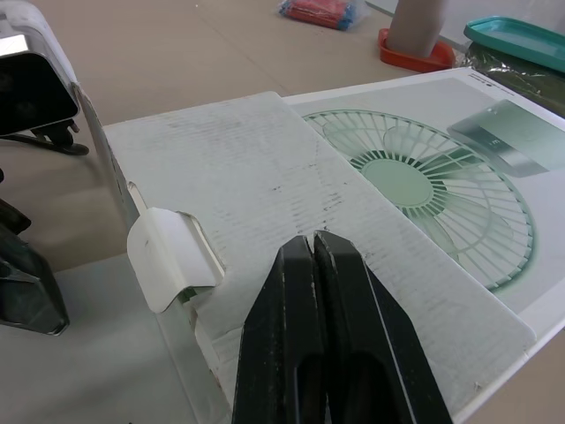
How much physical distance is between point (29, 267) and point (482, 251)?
0.159 metres

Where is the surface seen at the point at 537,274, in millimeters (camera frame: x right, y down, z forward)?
(87, 20, 117)

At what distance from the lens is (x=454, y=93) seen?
215 millimetres

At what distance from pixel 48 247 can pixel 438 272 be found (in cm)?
19.7

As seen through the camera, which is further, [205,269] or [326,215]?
[326,215]

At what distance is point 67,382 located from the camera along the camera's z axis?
0.145 meters

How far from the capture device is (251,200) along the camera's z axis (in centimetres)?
12.4

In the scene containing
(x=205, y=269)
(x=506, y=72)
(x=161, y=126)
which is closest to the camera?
(x=205, y=269)

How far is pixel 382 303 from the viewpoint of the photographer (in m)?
0.070

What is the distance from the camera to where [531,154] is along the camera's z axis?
0.173m

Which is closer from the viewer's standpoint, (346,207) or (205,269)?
(205,269)

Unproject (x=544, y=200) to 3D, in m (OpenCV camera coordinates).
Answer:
(0.112, -0.007, 0.146)

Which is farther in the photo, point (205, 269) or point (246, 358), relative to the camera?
point (205, 269)

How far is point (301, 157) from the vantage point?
0.146 metres

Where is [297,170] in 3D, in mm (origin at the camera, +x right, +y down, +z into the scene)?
(6, -18, 139)

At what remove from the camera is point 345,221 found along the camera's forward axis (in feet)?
0.402

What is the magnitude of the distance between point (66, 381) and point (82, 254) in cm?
6.8

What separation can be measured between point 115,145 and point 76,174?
125 mm

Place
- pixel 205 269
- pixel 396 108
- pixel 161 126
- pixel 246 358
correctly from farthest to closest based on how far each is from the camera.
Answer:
pixel 396 108 → pixel 161 126 → pixel 205 269 → pixel 246 358

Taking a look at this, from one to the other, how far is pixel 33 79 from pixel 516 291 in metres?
0.194

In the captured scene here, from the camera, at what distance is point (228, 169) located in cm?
13.4

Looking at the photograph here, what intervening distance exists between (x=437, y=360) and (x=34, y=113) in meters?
0.180

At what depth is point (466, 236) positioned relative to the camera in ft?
0.412
